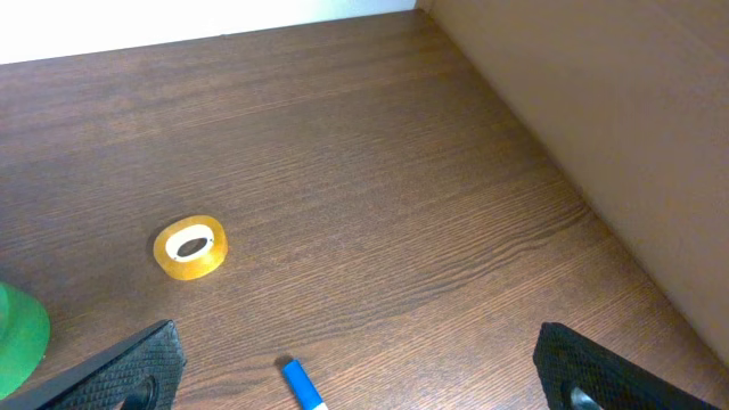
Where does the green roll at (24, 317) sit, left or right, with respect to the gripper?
left
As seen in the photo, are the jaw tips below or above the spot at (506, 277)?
below
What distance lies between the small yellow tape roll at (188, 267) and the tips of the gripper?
26.1 centimetres
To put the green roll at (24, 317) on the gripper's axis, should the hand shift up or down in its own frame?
down
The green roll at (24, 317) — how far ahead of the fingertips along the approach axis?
12.9 centimetres
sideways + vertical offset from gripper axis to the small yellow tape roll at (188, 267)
14.7 centimetres left, 10.7 centimetres down
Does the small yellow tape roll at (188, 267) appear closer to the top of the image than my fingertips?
yes
